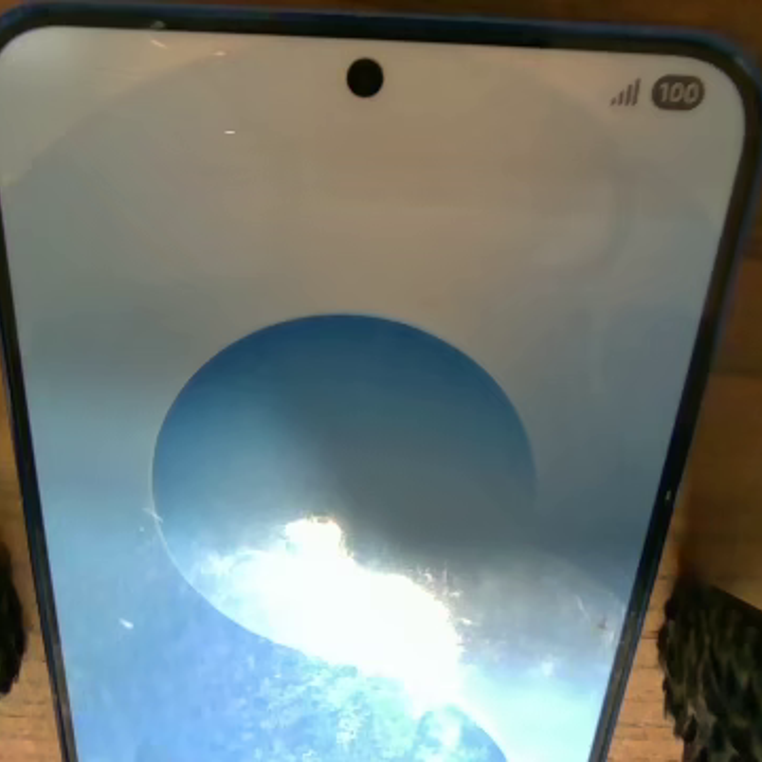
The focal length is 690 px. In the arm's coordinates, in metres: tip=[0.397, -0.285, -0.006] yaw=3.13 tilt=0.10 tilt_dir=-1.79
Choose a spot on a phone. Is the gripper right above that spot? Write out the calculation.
Phone: pixel (363, 229)
Spot straight below the gripper: (334, 626)
Gap right in the picture ≈ 0.002 m
Gap up in the picture ≈ 0.055 m
Picture right, in the arm's axes = (cos(yaw), sin(yaw)) = (cos(3.13), sin(3.13)) = (-1.000, 0.012)
Picture up, in the arm's axes = (-sin(yaw), cos(yaw)) = (-0.012, -1.000)
Move = gap right · picture right + gap up · picture up = 0.002 · (-1.000, 0.012) + 0.055 · (-0.012, -1.000) = (-0.003, -0.055) m
Goal = tip + move = (0.397, -0.285) + (-0.003, -0.055) = (0.394, -0.340) m
Distance to move = √((-0.003)² + (-0.055)²) = 0.055 m
Lined up (within 0.02 m)? 0.055 ≥ 0.02, so no
